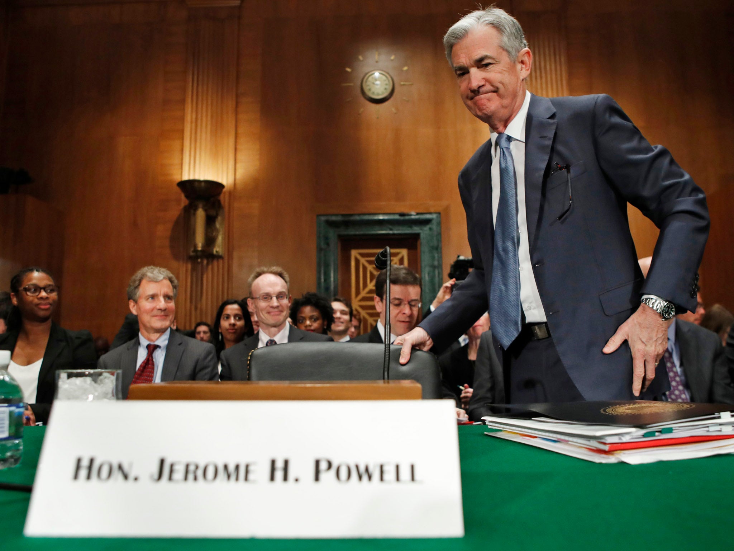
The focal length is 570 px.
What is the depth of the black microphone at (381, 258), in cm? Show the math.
Opposite edges: (385, 246), (385, 269)
Real size parallel to the image plane ≈ 4.1 cm
Size in pixels = 269 − 246 = 23 px
Depth = focal length × real size ÷ size in pixels = 570 × 4.1 ÷ 23 = 101.6 cm
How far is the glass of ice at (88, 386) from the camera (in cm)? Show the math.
Opposite edges: (56, 385), (121, 385)
Real size parallel to the image plane ≈ 10.6 cm
Size in pixels = 121 − 56 = 65 px
Depth = focal length × real size ÷ size in pixels = 570 × 10.6 ÷ 65 = 93.0 cm
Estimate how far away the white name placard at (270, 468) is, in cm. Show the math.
Opposite edges: (38, 468), (459, 468)
Real size parallel to the image plane ≈ 36.0 cm
Size in pixels = 459 − 38 = 421 px
Depth = focal length × real size ÷ size in pixels = 570 × 36.0 ÷ 421 = 48.7 cm
